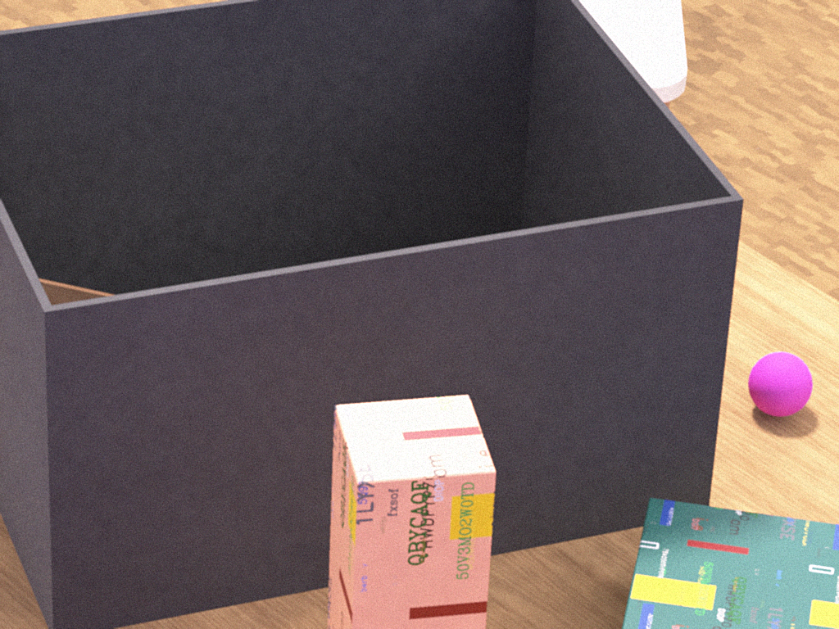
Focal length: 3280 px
How far apart, point to point, are pixel column 122, row 502 and the ball at column 780, row 384, in meters? A rough figure will do. Just the number.
Answer: 0.4
Could you estimate how far the ball at column 780, row 384 is from the camera, in meters? A rough figure will do. Just the number.
Answer: 2.0
Distance, pixel column 58, row 413 to pixel column 89, row 57, in meters? A rough figure will do. Just the number.
Answer: 0.3
What's the distance to pixel column 89, row 57 from the camera position, in meters? A rough figure will do. Just the number.
Answer: 2.0
Estimate the distance between the camera and pixel column 426, row 15. I need it in meters. A rough figure will do. Just the number.
Answer: 2.0
How far does the camera sit from pixel column 122, row 502, in meters? A rough figure will do. Just the number.
Answer: 1.8
Depth of pixel column 58, row 413 from the viewer, in meters? A rough figure will do. Just the number.
Answer: 1.7
how far away is pixel column 57, row 99 from the camera in this shot
I need it in meters. A rough figure will do. Just the number.
Answer: 2.0
